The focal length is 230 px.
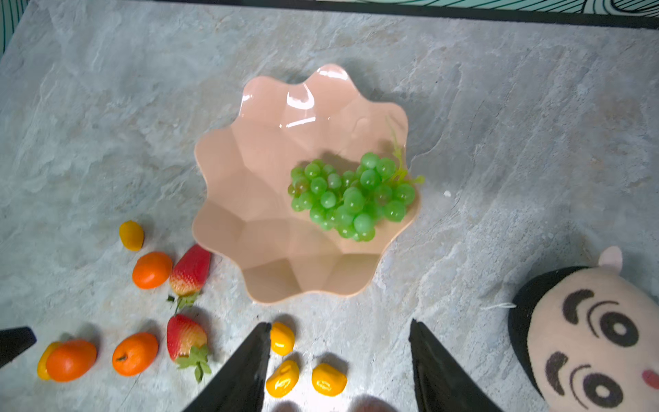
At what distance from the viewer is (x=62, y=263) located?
32.4 centimetres

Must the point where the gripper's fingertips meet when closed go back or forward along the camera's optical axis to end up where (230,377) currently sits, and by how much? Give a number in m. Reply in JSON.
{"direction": "back", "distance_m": 0.024}

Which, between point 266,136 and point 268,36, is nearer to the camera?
point 266,136

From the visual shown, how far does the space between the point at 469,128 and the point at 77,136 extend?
591 mm

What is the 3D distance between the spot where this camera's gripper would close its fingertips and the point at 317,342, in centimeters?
21.0

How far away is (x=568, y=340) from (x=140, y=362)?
427 millimetres

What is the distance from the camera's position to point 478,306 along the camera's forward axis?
0.268 m

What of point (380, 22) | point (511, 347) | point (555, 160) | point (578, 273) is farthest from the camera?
point (380, 22)

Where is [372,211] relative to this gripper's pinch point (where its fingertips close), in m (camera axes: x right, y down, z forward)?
(0.034, -0.044, 0.121)

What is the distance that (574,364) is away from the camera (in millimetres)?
177

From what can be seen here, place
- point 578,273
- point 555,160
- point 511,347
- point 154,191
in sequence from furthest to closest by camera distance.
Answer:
point 154,191 → point 555,160 → point 511,347 → point 578,273

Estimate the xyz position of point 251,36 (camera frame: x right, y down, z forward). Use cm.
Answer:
(-13.7, -25.4, 37.7)

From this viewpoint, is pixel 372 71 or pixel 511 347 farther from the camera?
pixel 372 71

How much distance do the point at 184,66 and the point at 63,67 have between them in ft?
0.723

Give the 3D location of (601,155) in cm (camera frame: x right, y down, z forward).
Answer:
(33.7, -5.7, 29.2)

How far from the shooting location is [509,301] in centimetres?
26.7

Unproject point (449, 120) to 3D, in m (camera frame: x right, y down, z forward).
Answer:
(0.156, -0.107, 0.318)

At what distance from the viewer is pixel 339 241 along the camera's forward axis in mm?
276

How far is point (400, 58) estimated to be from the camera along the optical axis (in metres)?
0.345

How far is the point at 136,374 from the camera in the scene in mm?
273

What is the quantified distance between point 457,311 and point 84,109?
0.616 metres

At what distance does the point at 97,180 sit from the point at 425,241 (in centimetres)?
47.9

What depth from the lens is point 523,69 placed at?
0.325 m

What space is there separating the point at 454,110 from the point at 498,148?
74mm

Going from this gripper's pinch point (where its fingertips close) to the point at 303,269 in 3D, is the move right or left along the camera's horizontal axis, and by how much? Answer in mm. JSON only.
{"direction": "left", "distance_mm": 36}

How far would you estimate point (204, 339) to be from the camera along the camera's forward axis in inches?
10.96
